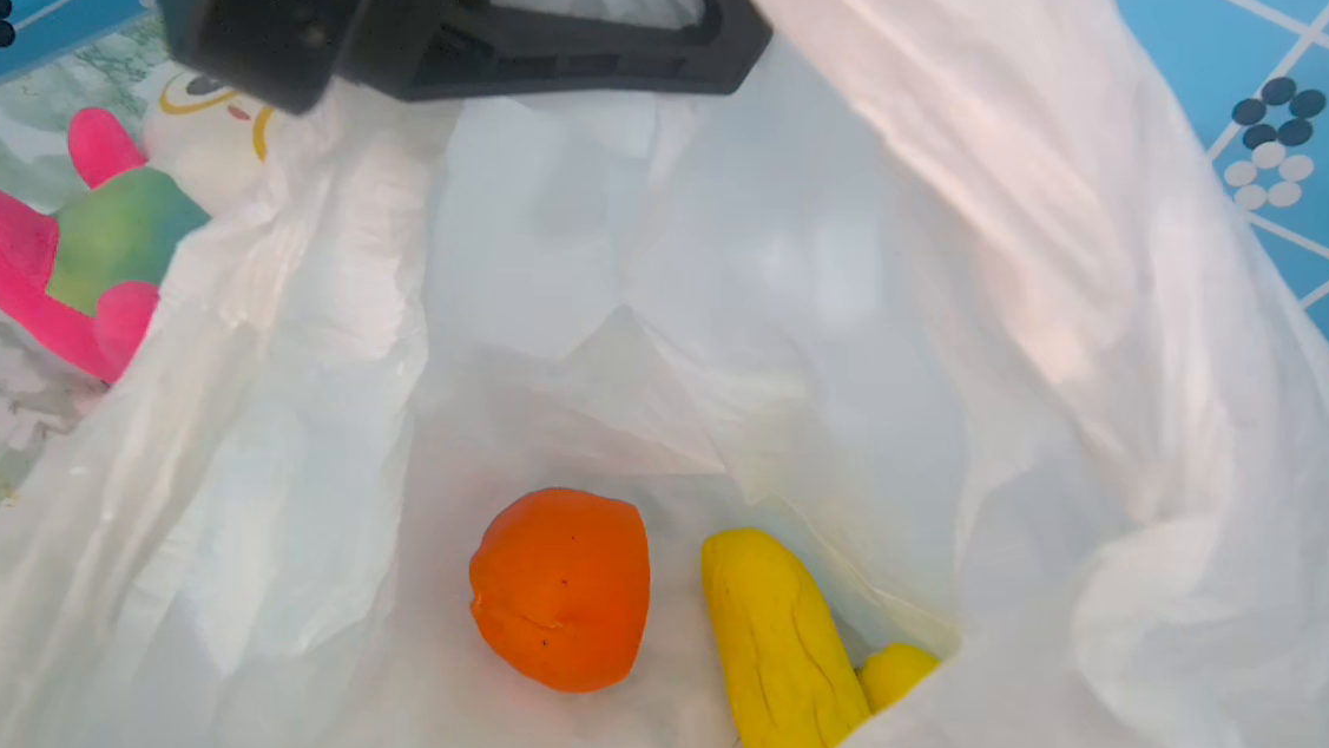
(1) Counting sideways only, which of the orange fruit at (x=561, y=566) or the pink plush toy sits farther from the right side of the frame?
Solution: the pink plush toy
(2) If the pink plush toy is tapped gently on its left side as the camera sees it, so it shifts a bit, are the orange fruit at (x=561, y=566) and the pink plush toy closer together or further apart afterwards?
Solution: closer together
(3) If pixel rows were numbered from the bottom of the photo upward, which of the orange fruit at (x=561, y=566) or the pink plush toy would sit on a higher-numbered row?
Solution: the pink plush toy
(4) Cropping slivers off the image's lower edge, which object is lost sooner, the pink plush toy or the orange fruit at (x=561, y=566)?
Solution: the orange fruit
